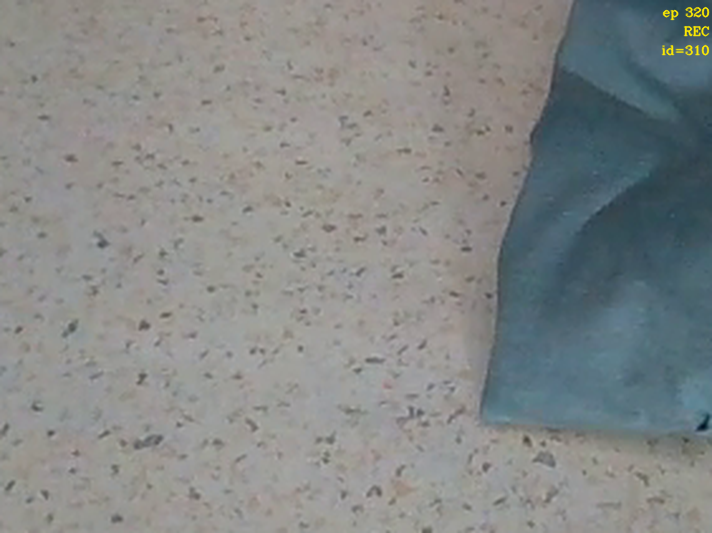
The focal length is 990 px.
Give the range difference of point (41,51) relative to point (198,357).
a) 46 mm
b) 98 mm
b
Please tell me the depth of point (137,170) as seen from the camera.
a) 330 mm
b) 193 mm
a
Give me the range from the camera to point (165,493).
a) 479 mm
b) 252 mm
b
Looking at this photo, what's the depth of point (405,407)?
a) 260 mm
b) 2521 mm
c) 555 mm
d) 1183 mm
a
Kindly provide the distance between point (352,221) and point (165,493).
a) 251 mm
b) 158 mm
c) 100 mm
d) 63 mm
c
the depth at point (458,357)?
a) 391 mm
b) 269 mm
b
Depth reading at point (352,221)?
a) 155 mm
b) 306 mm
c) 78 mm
b
